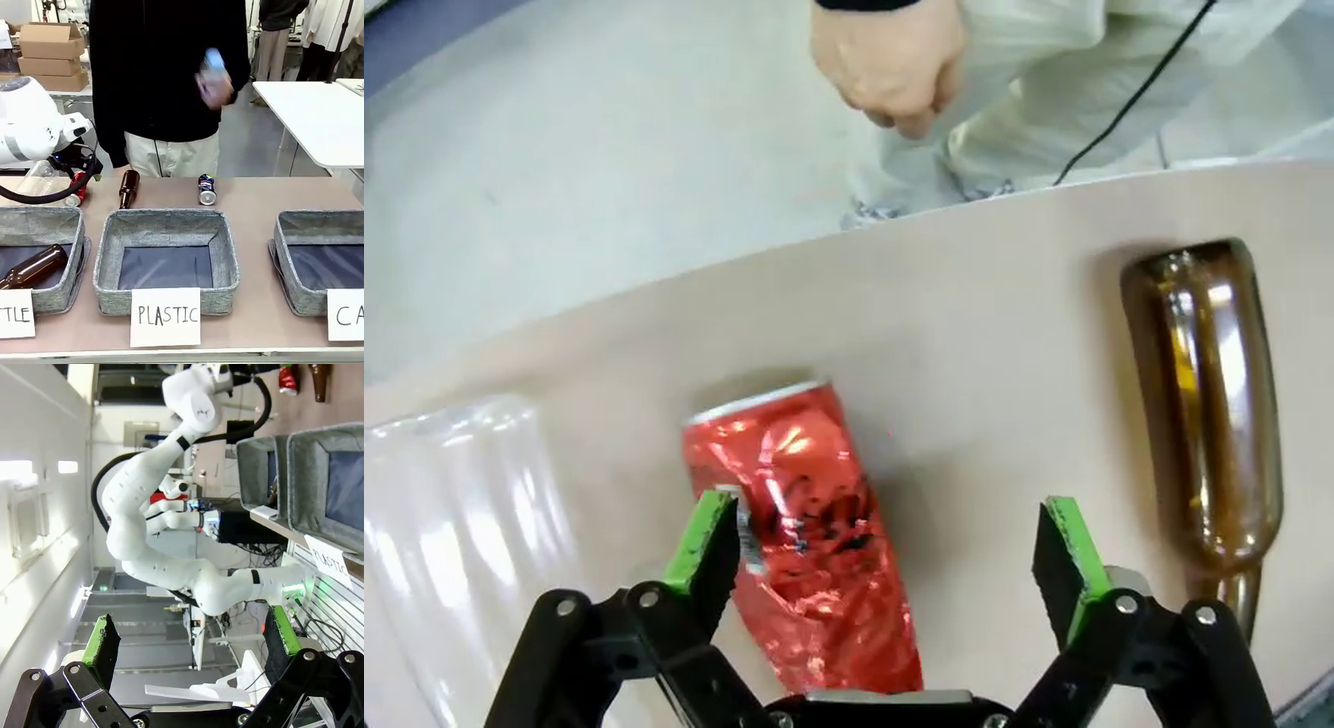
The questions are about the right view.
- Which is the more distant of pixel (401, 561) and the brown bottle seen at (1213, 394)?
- Pixel (401, 561)
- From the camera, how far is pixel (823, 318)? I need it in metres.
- 0.200m
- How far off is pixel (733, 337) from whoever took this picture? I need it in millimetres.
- 199mm
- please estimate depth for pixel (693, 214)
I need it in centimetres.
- 109.4cm
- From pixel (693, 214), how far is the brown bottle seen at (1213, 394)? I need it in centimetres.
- 109.3cm
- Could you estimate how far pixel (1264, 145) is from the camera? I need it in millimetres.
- 1111mm
